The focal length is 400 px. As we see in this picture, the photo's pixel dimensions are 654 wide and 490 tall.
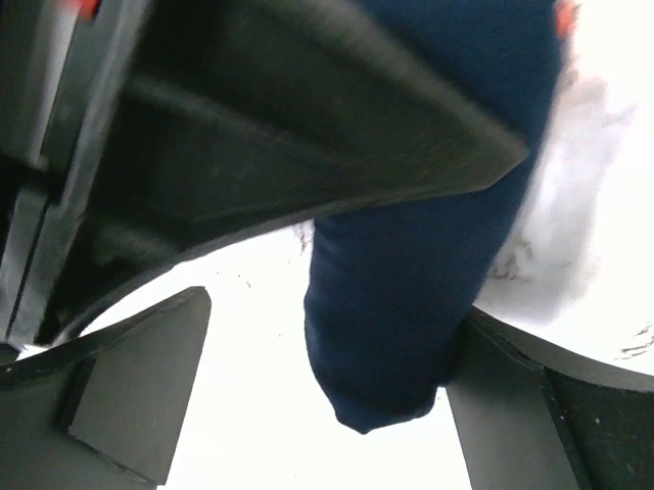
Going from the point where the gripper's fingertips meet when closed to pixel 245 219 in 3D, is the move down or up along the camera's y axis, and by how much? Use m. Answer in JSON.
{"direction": "up", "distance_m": 0.025}

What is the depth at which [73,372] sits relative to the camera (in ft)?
0.241

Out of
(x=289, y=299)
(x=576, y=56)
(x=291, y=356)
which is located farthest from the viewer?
(x=291, y=356)

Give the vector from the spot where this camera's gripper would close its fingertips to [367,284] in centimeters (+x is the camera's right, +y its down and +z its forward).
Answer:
(1.6, -1.0, -4.5)

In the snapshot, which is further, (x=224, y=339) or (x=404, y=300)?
(x=224, y=339)

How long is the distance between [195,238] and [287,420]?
0.189m

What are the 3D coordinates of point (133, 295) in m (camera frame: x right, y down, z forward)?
(-0.122, 0.028, 0.247)

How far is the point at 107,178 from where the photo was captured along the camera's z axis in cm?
7.2

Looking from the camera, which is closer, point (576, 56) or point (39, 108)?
point (39, 108)

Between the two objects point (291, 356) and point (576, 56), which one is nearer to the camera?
point (576, 56)

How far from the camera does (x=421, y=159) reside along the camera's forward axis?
81 mm

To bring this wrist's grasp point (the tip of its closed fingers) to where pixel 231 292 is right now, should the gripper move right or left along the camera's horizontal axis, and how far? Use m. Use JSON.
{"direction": "left", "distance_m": 0.043}

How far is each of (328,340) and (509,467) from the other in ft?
0.174

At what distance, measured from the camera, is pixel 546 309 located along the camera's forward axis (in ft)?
0.442

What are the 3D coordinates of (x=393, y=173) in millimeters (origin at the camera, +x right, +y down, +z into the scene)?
(13, -16, 82)

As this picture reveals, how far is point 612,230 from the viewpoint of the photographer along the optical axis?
0.375 feet

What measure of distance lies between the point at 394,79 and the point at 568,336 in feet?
0.378

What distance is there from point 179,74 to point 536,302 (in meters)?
0.128

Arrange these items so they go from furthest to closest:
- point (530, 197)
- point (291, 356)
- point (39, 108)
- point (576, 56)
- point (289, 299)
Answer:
point (291, 356)
point (289, 299)
point (530, 197)
point (576, 56)
point (39, 108)

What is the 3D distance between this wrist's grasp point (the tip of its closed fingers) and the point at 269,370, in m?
0.092

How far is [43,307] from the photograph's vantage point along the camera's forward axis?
0.083 meters

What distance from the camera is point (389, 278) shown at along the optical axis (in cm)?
10.2

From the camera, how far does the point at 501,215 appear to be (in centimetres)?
9.8

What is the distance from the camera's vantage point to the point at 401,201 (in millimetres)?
91

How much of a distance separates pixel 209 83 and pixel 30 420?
0.061 m

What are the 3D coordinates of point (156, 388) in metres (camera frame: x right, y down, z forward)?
(-0.046, 0.037, 0.106)

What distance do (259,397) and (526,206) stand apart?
0.621 ft
